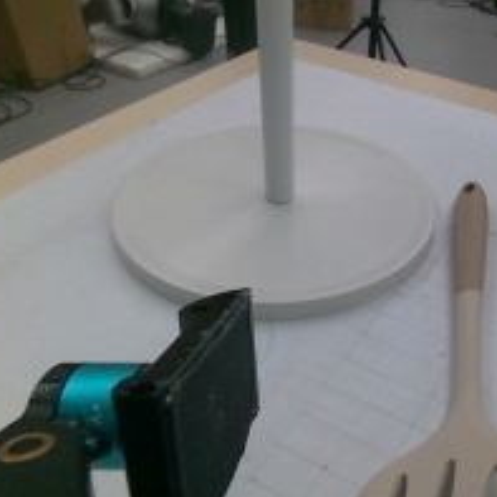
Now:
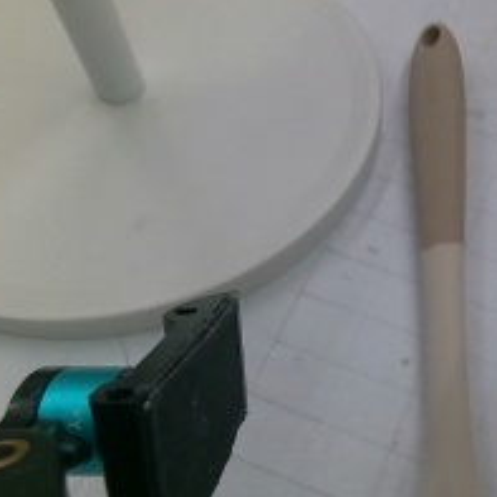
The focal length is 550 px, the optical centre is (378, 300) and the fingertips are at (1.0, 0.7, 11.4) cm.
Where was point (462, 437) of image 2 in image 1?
[476, 395]
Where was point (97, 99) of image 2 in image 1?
[266, 200]
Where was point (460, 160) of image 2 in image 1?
[483, 252]
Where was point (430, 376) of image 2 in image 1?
[457, 360]
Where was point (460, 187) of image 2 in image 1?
[482, 265]
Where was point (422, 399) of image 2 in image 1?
[452, 372]
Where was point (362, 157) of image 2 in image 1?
[421, 245]
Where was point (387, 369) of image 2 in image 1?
[430, 357]
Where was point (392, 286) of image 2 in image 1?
[436, 315]
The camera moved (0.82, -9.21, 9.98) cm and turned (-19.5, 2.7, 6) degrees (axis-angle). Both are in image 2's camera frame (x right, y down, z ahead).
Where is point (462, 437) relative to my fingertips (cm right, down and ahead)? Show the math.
Same point in image 1: (476, 395)
Lens distortion: small
Corrected for the turn = (476, 395) rotated by (19.5, -2.7, -6) degrees = (449, 197)
Parallax in y = 197 - 437 = -240 px
Pixels from centre = 197 - 300 = -103 px
Depth = (focal length * move down - pixels from centre * move ahead) / parallax = (550 * (-9.21) - (-103) * 9.98) / (-240) = (-5065.5 - (-1027.94)) / (-240) = -4037.56 / (-240) = 16.8 cm
Right of the camera = (x - centre x) * depth / focal length = (462 - 378) * 16.8 / 550 = 2.6 cm
Down from the camera = (y - centre y) * depth / focal length = (437 - 300) * 16.8 / 550 = 4.2 cm
From the fingertips = (right, down, depth) - fingertips = (2.6, 4.2, 16.8) - (1.0, 0.7, 11.4) = (1.6, 3.5, 5.4) cm
Between the fingers? no
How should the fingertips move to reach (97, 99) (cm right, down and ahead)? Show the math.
Same point in image 1: (266, 200)
Lens distortion: small
Corrected for the turn = (266, 200) rotated by (19.5, -2.7, -6) degrees = (200, -1)
Parallax in x = 200 - 97 = 103 px
Pixels from centre = 200 - 378 = -178 px
Depth = (focal length * move right - pixels from centre * move ahead) / parallax = (550 * 0.82 - (-178) * 9.98) / 103 = (451 - (-1776.44)) / 103 = 2227.44 / 103 = 21.6 cm
Right of the camera = (x - centre x) * depth / focal length = (97 - 378) * 21.6 / 550 = -11.0 cm
Down from the camera = (y - centre y) * depth / focal length = (99 - 300) * 21.6 / 550 = -7.9 cm
From the fingertips = (right, down, depth) - fingertips = (-11.0, -7.9, 21.6) - (1.0, 0.7, 11.4) = (-12.0, -8.6, 10.2) cm
Between the fingers? no
